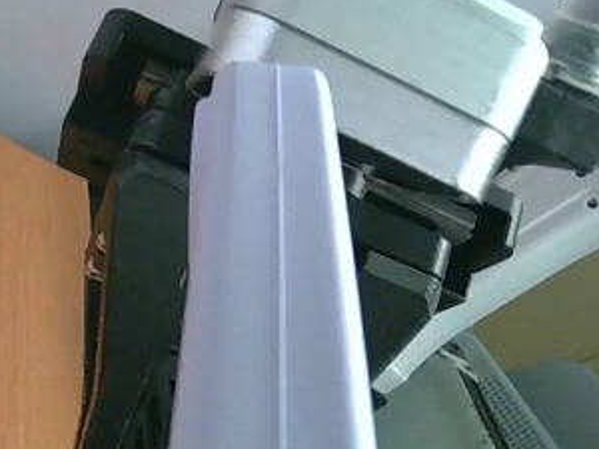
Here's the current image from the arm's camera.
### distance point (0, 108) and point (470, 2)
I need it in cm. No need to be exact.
It's about 62 cm.

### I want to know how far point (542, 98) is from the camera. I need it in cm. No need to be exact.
It's about 12 cm away.

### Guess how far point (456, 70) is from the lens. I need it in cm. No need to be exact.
11 cm.

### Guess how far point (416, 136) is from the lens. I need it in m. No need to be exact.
0.11 m or so.

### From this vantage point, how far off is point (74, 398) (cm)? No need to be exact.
Point (74, 398) sits about 47 cm away.

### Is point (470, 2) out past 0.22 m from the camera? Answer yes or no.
No.

